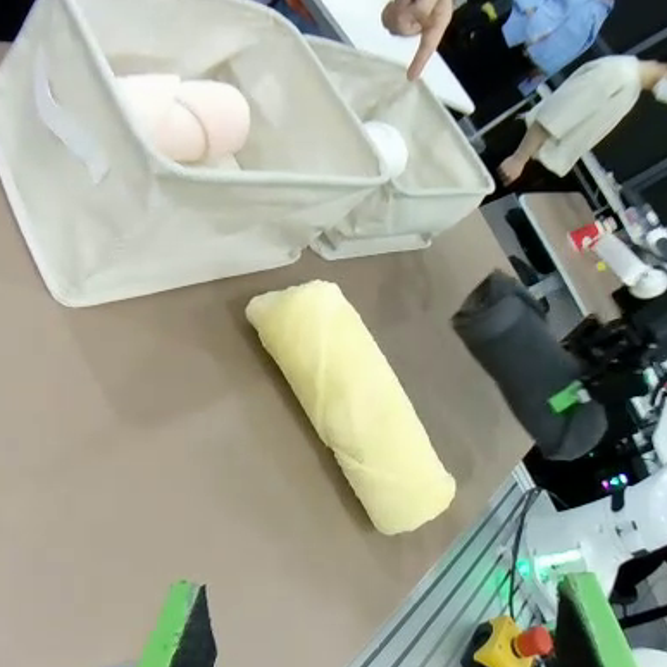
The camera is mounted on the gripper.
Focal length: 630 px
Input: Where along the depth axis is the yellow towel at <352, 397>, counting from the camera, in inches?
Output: Around 19 in
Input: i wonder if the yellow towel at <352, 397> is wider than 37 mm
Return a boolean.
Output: True
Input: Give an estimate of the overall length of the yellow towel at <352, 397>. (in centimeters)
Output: Around 21 cm
